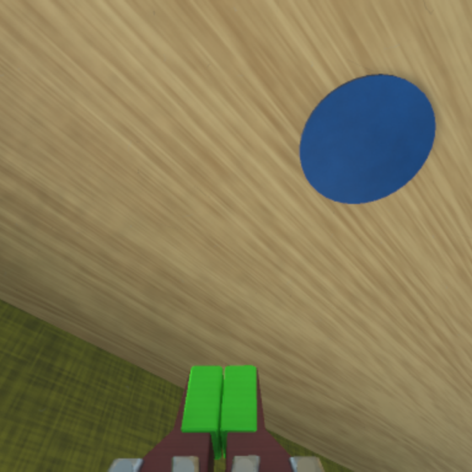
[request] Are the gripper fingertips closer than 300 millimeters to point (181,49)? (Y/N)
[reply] Y.
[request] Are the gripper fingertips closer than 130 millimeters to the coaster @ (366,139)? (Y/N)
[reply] N.
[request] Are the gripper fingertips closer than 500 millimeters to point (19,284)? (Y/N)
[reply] Y.
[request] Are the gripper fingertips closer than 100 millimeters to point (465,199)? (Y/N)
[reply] N.
